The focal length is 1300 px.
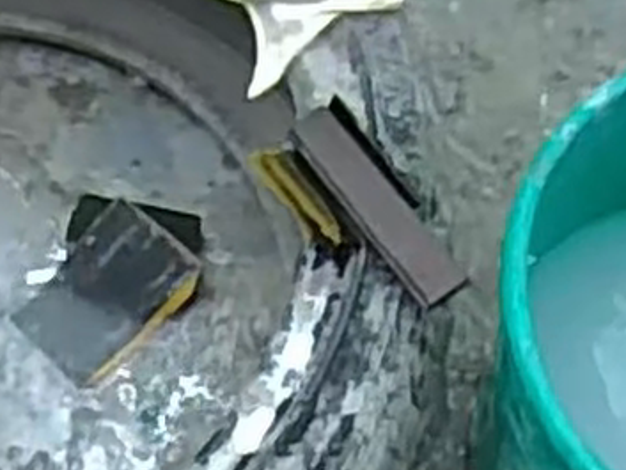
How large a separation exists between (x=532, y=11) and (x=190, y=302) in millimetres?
339

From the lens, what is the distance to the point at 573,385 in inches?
27.78

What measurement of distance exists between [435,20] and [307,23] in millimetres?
312

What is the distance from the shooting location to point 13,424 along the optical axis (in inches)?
31.57

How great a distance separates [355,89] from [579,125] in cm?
10.7

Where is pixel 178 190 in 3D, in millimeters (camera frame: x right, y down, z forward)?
(-92, -30, 881)

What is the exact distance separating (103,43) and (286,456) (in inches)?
16.58

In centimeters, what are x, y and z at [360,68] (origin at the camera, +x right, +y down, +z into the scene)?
(2.3, -8.2, 65.1)

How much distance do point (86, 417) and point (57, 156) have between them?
18.9cm

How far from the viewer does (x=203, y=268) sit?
33.35 inches

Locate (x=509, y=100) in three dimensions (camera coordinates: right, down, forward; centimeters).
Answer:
(13.6, -9.3, 92.4)

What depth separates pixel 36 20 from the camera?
0.892 metres

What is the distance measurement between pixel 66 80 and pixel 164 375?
23.2 centimetres

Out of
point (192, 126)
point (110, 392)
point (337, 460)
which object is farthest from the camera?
point (192, 126)

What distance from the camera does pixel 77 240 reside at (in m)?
0.831

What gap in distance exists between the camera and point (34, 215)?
2.840 ft

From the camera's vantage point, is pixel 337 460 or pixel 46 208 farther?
pixel 46 208

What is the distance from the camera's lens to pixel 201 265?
845mm

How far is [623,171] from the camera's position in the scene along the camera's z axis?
2.287ft

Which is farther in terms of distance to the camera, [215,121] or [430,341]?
[215,121]

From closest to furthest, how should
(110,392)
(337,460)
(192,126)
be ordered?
(337,460)
(110,392)
(192,126)

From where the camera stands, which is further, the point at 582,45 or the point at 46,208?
the point at 582,45

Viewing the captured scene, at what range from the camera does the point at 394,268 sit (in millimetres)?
596
